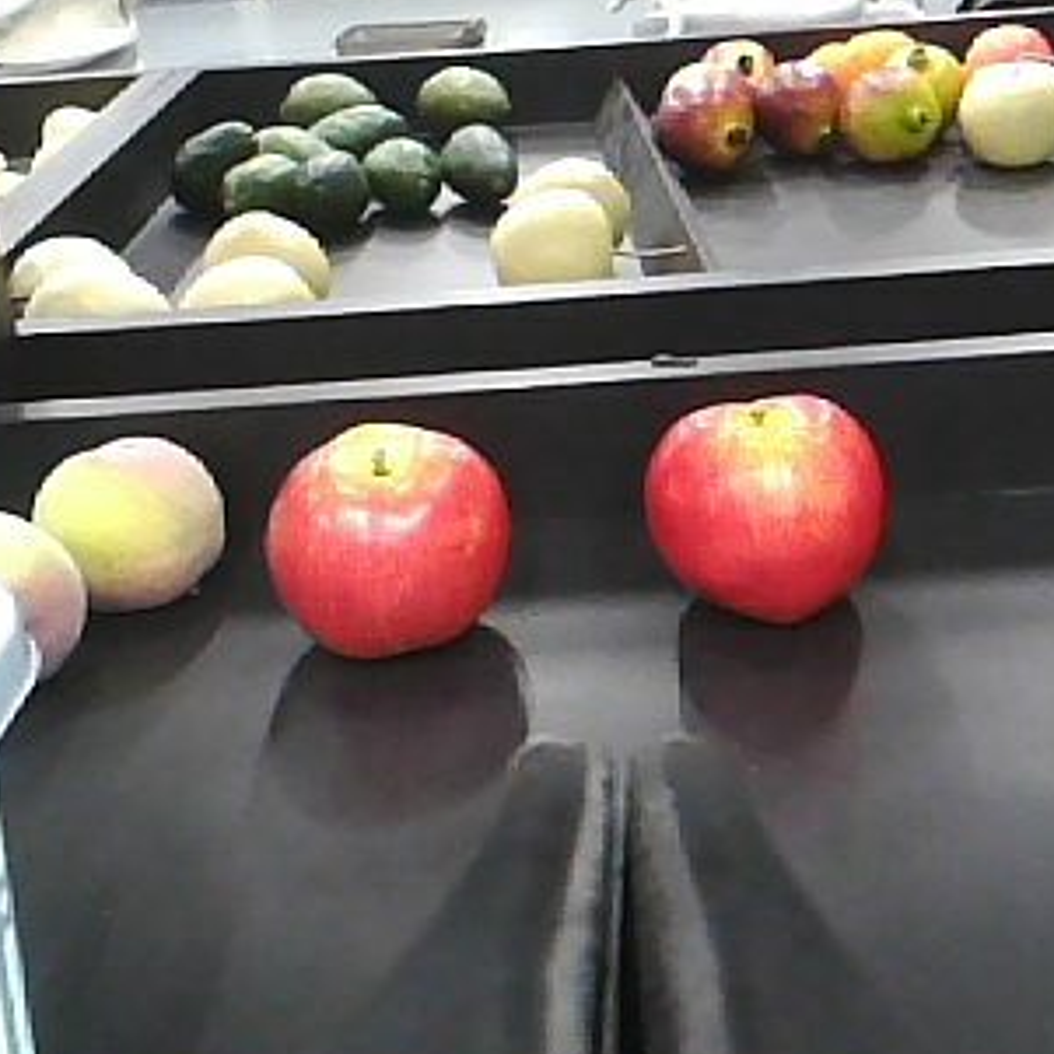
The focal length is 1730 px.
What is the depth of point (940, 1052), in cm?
48.0
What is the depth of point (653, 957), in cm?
9.5
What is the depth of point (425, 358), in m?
0.906
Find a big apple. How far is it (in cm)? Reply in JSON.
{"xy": [386, 527], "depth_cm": 67.1}
